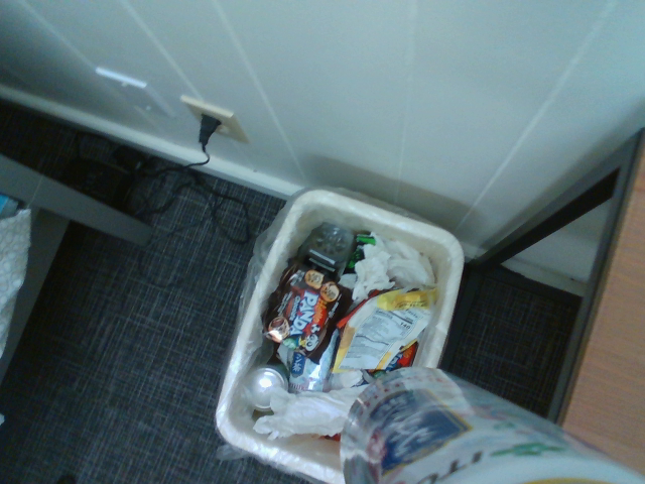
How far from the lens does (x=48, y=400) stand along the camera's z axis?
42.13 inches

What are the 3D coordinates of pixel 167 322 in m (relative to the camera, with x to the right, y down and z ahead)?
(-0.272, 0.150, 1.071)

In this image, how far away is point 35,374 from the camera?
3.538 ft

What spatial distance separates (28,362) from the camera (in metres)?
1.082

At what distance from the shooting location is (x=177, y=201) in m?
1.104

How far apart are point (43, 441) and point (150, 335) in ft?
0.836

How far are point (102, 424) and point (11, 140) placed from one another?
0.557m

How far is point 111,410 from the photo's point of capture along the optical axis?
1058 millimetres

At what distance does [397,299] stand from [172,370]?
485 mm

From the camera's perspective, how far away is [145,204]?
3.635 ft

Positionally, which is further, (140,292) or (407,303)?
(140,292)

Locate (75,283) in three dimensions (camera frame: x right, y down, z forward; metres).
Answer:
(-0.442, 0.085, 1.096)

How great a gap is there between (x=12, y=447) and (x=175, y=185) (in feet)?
1.750

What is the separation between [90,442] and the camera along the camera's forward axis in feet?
3.460

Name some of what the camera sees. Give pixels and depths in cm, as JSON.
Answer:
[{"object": "crumpled white liner", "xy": [403, 264], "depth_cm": 78.4}]

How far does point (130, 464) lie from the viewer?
1.044 meters
